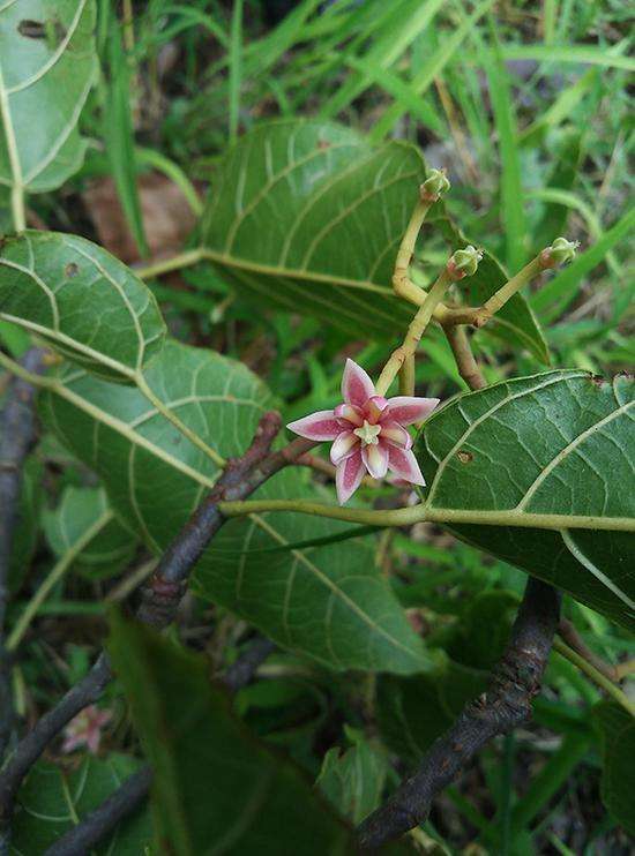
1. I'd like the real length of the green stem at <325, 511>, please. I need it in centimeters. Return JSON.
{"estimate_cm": 3.6}
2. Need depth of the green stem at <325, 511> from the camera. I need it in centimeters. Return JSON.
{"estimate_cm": 21.3}
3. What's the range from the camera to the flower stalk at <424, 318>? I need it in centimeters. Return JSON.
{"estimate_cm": 20.6}
